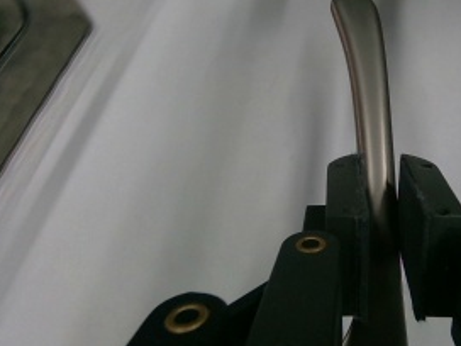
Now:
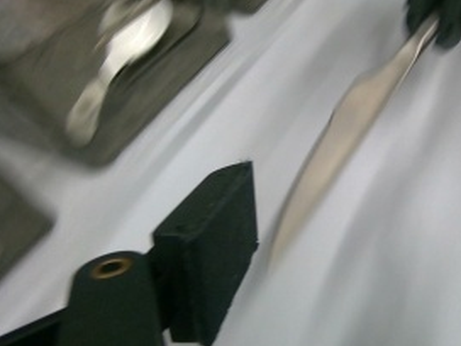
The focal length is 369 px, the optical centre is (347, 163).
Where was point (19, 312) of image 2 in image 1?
out of view
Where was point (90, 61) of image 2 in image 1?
out of view
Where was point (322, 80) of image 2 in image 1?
[226, 67]
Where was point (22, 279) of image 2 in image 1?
out of view
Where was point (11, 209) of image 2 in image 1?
out of view
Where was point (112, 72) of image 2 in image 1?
out of view
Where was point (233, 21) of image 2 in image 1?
out of view
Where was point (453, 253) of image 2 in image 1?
hidden
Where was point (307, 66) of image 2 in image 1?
[203, 51]
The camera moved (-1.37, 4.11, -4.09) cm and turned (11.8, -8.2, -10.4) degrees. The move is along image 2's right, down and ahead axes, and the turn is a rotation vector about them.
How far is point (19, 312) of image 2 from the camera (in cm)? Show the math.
Match in image 1: out of view, so can't triangulate
Depth ≈ 16.3 cm
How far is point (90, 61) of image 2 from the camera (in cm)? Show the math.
Match in image 1: out of view, so can't triangulate
Depth ≈ 18.4 cm
